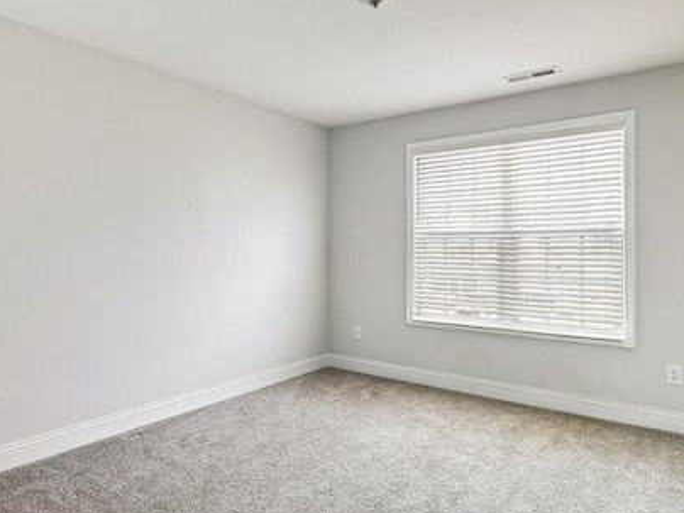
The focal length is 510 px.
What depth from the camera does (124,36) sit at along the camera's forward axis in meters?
2.78

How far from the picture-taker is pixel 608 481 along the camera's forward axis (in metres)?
2.73

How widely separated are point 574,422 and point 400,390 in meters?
1.26

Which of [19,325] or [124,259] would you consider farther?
[124,259]

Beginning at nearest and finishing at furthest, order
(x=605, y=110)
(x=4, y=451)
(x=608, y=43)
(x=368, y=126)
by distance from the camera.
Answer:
(x=4, y=451) < (x=608, y=43) < (x=605, y=110) < (x=368, y=126)

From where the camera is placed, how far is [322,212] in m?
4.97

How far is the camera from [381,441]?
10.4ft

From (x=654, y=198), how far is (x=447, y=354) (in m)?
1.86

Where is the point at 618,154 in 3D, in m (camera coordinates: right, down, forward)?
(1.88, -0.70, 3.69)

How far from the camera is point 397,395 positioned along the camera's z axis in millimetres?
4143

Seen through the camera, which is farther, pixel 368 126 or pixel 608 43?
pixel 368 126

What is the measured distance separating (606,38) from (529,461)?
2399 mm

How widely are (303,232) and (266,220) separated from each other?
520 millimetres

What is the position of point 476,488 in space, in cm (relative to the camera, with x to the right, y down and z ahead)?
(64, 113, 260)

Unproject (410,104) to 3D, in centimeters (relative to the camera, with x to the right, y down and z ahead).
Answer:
(55, -125, 425)

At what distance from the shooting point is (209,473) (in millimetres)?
2624

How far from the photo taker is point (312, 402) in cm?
390

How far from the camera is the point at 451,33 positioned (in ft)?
9.47

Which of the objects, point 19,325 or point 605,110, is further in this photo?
point 605,110

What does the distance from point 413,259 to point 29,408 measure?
3.12 m

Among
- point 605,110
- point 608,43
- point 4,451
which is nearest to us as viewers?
point 4,451

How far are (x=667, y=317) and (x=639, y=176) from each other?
0.93 metres

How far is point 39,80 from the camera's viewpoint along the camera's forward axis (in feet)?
8.77
